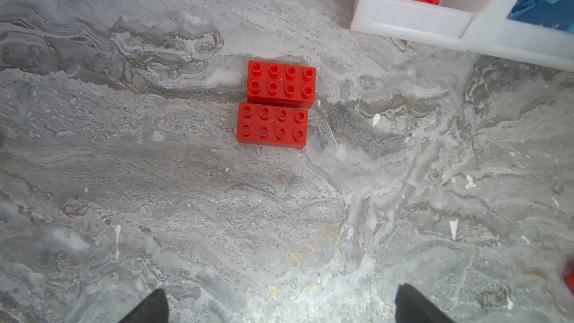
Question: Starting a slow downward pan at the top of the picture, which would a viewer see before the other: the red lego at column 282, row 85 or the blue lego at column 552, row 16?
Answer: the blue lego

Question: Suppose something hits the blue lego at column 552, row 16 on the side next to the red lego at column 282, row 85. Does the blue lego at column 552, row 16 move left or right in the image?
Answer: right

Question: With pixel rows counted downward from the top edge, which has the larger row number, the blue lego at column 552, row 16 or the red lego at column 282, row 85?
Answer: the red lego

Question: In a mirror-image copy of this picture, where would the red lego at column 282, row 85 be relative to the blue lego at column 552, row 16: right or left?
Answer: right

